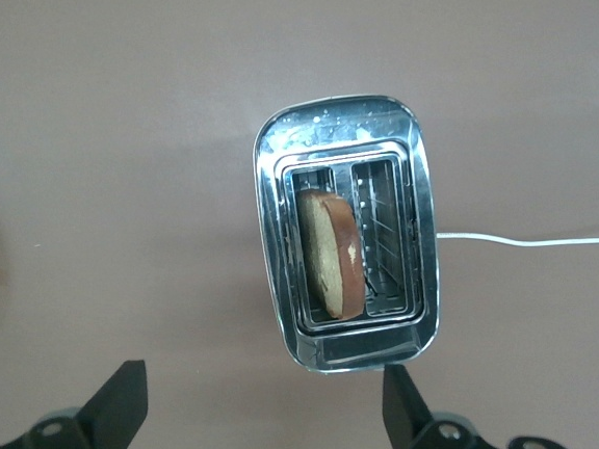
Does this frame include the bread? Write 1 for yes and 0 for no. 1
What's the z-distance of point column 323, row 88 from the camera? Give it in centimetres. 51.8 centimeters.
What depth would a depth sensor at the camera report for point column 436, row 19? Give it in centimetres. 50.8 centimeters.
